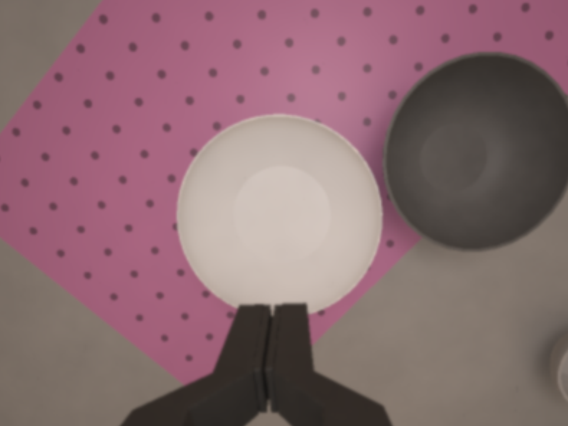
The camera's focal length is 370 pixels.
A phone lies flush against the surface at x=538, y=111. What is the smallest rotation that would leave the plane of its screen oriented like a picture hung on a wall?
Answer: 28 deg.
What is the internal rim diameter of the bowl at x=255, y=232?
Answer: 19.0 cm.
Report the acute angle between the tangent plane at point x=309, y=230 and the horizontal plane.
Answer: 0 deg.
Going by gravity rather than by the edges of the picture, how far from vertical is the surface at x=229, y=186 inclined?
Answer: 57 deg.
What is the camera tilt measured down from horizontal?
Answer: 82 deg.
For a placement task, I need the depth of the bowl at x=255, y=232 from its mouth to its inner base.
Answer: 4.3 cm.
